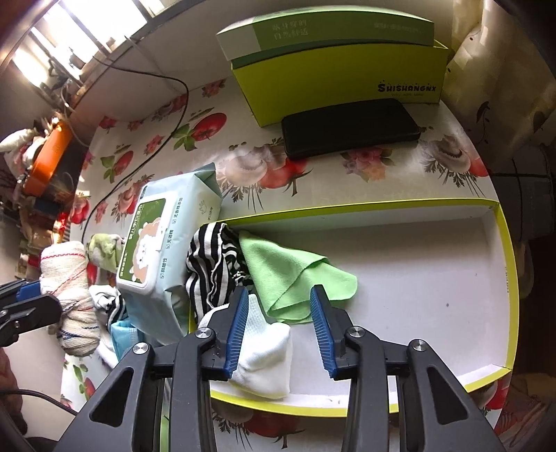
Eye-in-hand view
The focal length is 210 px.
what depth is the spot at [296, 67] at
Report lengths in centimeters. 18.1 centimeters.
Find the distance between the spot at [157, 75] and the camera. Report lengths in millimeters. 306 millimeters.
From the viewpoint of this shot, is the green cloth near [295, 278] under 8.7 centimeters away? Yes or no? No.
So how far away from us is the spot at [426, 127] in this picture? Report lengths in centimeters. 19.4 centimeters.
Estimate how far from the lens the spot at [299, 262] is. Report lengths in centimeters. 16.8 centimeters.
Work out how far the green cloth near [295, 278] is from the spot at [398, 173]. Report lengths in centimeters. 14.8 centimeters.
